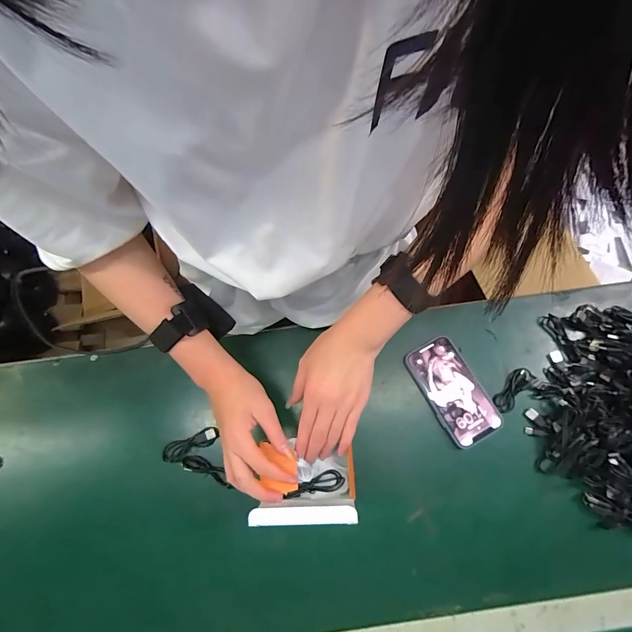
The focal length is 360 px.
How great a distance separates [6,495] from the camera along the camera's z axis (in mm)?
490

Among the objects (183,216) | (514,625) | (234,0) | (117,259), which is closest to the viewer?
(234,0)

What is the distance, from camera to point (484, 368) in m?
0.502

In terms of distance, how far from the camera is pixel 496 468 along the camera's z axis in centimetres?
47.4

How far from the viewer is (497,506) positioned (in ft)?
1.495

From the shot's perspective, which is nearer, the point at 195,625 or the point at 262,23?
the point at 262,23

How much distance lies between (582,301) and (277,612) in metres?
0.604

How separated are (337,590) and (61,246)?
496 mm

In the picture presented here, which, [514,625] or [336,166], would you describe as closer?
[336,166]

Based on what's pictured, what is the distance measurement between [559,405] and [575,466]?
0.081m

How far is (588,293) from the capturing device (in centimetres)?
52.1

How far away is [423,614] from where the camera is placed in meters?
0.417

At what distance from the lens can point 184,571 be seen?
46.9 cm

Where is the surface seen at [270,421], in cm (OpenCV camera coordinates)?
(-4.7, 11.2, 36.8)

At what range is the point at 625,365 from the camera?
0.473 m

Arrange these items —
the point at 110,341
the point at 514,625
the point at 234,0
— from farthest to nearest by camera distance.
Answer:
the point at 110,341 → the point at 514,625 → the point at 234,0

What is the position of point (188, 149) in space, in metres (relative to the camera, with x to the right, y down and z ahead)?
(-0.080, -0.104, 0.234)

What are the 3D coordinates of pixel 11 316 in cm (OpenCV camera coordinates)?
(-83.6, 0.6, 100.7)

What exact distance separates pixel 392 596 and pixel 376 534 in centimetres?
7.0

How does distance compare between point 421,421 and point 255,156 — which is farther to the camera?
point 421,421

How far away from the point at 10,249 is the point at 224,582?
3.775ft

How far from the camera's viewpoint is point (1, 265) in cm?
106.3

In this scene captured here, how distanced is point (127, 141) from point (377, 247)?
0.746 ft
